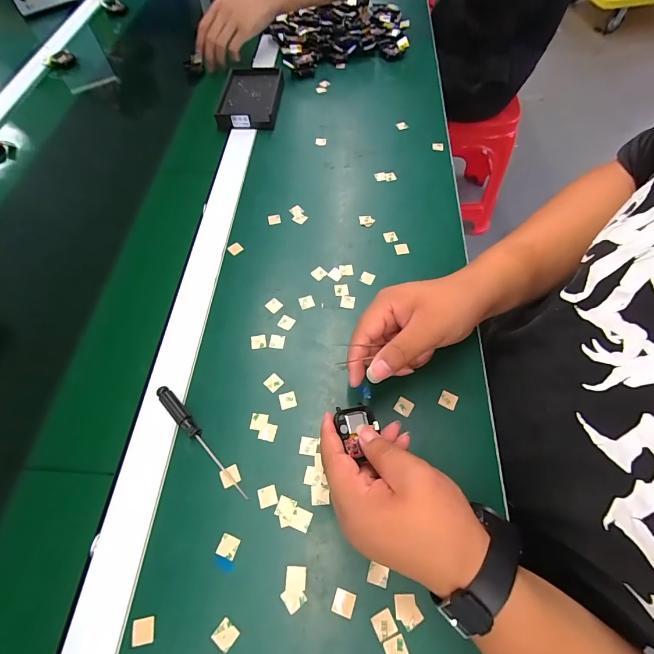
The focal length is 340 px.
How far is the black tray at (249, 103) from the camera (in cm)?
56.0
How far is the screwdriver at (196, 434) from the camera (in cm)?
31.3
